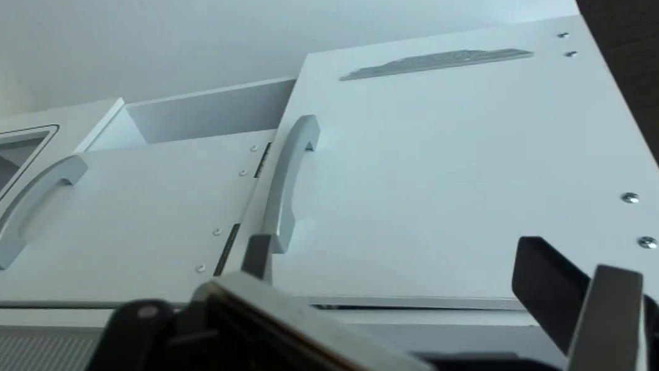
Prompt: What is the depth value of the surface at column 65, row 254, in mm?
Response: 352 millimetres

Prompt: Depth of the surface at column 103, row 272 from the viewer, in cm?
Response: 32.6 centimetres

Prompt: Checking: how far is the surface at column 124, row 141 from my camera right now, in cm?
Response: 55.7 centimetres

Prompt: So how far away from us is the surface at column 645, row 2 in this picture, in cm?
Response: 125.3 centimetres

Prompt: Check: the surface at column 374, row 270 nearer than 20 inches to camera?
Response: yes

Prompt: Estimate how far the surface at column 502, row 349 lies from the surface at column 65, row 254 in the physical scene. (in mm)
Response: 320 millimetres

